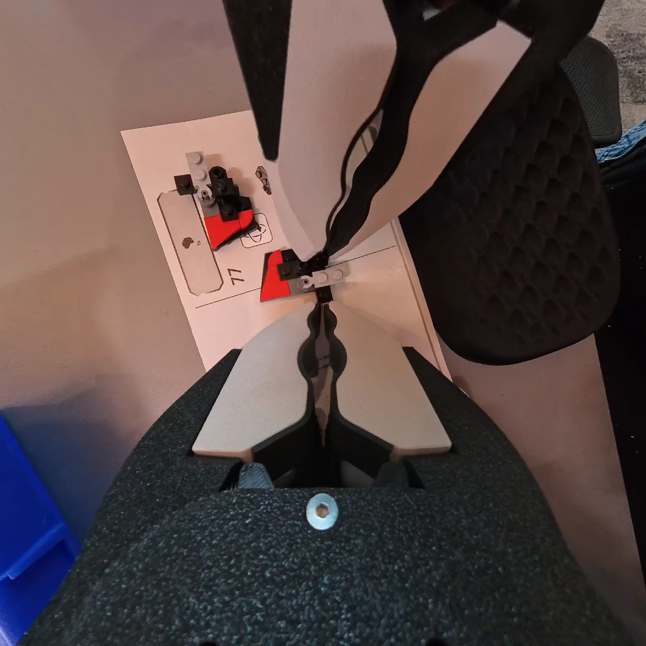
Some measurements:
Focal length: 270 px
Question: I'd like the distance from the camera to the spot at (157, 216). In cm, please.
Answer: The depth is 13.8 centimetres.

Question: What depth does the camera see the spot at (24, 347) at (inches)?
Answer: Roughly 4.9 inches.

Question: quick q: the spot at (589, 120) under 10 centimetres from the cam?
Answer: no

